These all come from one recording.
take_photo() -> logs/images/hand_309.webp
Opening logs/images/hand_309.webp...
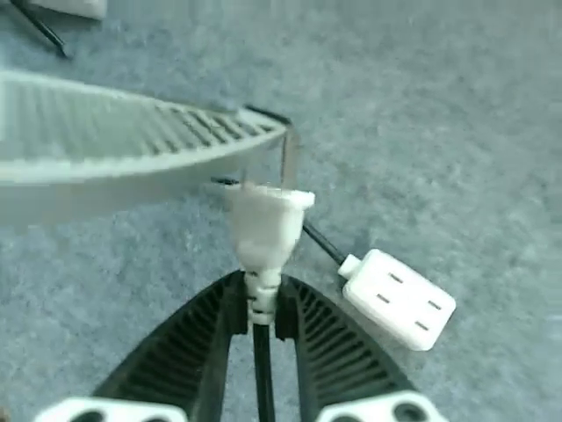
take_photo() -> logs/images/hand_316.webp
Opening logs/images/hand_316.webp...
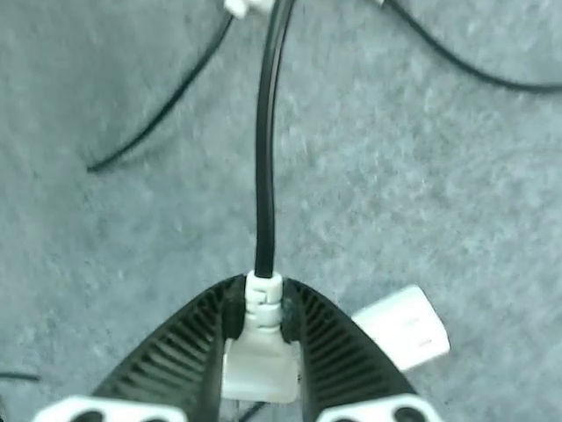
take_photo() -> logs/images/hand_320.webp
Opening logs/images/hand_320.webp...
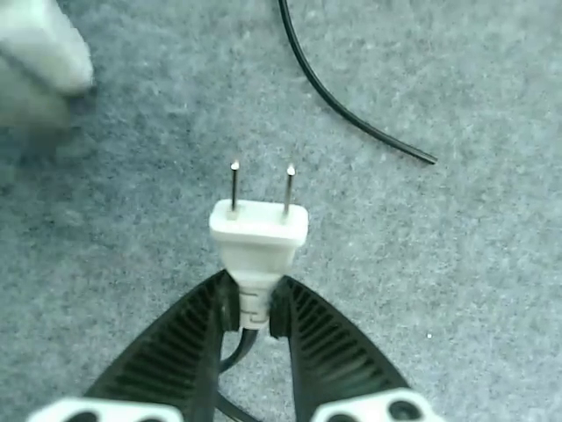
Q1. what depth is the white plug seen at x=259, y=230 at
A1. around 9.9 centimetres

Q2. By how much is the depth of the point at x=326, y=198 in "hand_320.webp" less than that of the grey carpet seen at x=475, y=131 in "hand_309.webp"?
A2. 6.8 centimetres

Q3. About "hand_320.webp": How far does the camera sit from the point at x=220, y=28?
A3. around 16.9 centimetres

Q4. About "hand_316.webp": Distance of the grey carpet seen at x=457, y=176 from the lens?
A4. around 17.9 centimetres

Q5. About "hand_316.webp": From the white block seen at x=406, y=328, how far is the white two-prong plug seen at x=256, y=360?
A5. around 9.7 centimetres

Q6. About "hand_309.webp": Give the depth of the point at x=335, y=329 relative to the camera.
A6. around 10.1 centimetres

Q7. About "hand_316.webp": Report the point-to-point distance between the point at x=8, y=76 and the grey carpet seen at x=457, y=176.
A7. around 25.3 centimetres

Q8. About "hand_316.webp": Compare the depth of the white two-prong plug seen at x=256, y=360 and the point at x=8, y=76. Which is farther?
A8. the point at x=8, y=76

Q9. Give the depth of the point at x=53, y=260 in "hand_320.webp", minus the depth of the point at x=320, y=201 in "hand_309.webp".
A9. -6.0 centimetres

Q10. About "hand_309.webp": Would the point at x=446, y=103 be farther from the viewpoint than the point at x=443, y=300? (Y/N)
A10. Y

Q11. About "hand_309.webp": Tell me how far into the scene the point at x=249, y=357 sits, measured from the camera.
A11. around 20.4 centimetres

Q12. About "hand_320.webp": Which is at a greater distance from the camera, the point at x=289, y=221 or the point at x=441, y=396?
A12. the point at x=441, y=396

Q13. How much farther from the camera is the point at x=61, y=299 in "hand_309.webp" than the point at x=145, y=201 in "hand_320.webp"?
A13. 4.2 centimetres

